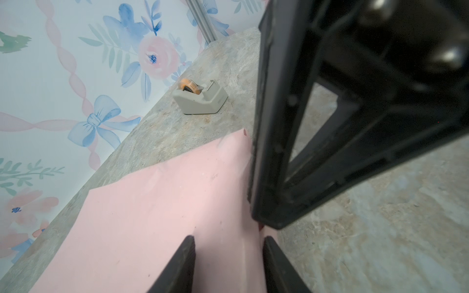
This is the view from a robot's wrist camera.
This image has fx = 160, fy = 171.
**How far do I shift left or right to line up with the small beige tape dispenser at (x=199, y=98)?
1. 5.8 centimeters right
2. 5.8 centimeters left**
2.

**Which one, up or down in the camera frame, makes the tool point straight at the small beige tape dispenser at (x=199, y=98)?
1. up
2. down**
1.

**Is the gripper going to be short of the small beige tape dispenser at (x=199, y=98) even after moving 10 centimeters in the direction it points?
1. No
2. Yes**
2.

